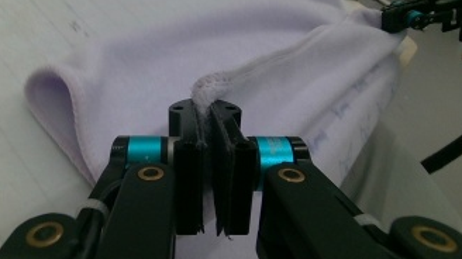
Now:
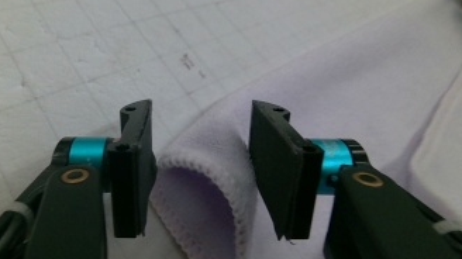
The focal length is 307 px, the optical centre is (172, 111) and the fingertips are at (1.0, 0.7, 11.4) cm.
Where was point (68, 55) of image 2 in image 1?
out of view
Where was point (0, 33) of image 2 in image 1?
out of view
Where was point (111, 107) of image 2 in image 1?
[6, 52]
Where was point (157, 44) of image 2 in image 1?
[50, 15]
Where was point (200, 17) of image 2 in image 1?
out of view
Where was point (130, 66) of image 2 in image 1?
[25, 28]
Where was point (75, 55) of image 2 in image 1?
out of view
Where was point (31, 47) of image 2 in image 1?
out of view
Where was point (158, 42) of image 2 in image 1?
[52, 14]
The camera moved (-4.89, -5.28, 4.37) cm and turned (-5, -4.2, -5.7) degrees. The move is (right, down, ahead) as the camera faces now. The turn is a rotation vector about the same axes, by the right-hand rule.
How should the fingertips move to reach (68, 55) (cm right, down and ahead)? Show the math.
In image 1: out of view, so can't triangulate
Depth by eye ≈ 12.9 cm
Right of the camera = (x - centre x) × depth / focal length = (68 - 172) × 12.9 / 307 = -4.4 cm
Down from the camera = (y - centre y) × depth / focal length = (55 - 111) × 12.9 / 307 = -2.4 cm
Offset = (right, down, depth) - fingertips = (-4.4, -2.4, 12.9) - (1.0, 0.7, 11.4) = (-5.4, -3.1, 1.5) cm
Between the fingers? no
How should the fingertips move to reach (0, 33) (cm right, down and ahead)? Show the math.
In image 1: out of view, so can't triangulate
Depth by eye ≈ 12.4 cm
Right of the camera = (x - centre x) × depth / focal length = (0 - 172) × 12.4 / 307 = -6.9 cm
Down from the camera = (y - centre y) × depth / focal length = (33 - 111) × 12.4 / 307 = -3.2 cm
Offset = (right, down, depth) - fingertips = (-6.9, -3.2, 12.4) - (1.0, 0.7, 11.4) = (-7.9, -3.9, 1.0) cm
Between the fingers? no
